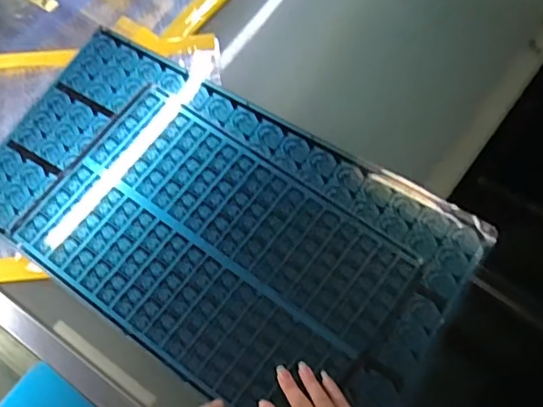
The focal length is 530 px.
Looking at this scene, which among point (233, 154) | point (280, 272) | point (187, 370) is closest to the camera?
point (187, 370)

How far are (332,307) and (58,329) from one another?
1.103ft

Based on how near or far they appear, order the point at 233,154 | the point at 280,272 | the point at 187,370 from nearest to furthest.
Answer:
the point at 187,370 < the point at 280,272 < the point at 233,154

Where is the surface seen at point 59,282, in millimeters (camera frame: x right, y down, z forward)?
(-265, 100, 624)

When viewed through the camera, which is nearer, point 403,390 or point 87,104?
point 403,390

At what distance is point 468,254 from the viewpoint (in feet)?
2.23

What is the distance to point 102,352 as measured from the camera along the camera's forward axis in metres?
0.60

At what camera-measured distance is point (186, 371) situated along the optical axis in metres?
0.59

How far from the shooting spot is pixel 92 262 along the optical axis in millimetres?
636

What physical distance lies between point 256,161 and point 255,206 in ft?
0.20

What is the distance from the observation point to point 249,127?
2.395ft

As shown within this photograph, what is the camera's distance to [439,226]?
0.69 metres

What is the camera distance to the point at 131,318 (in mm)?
611

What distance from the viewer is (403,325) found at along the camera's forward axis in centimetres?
63.6

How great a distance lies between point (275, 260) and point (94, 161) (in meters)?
0.28

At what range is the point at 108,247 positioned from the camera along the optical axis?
647mm

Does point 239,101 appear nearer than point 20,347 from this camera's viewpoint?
No

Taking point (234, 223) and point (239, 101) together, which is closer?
point (234, 223)

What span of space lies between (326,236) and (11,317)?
1.333 ft

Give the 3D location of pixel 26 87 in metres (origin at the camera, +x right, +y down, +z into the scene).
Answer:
(-0.347, -0.161, 0.738)

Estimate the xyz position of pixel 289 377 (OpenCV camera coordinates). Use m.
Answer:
(0.020, 0.202, 0.588)

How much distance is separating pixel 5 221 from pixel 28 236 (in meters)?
0.04

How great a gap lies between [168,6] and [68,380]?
54.7 cm
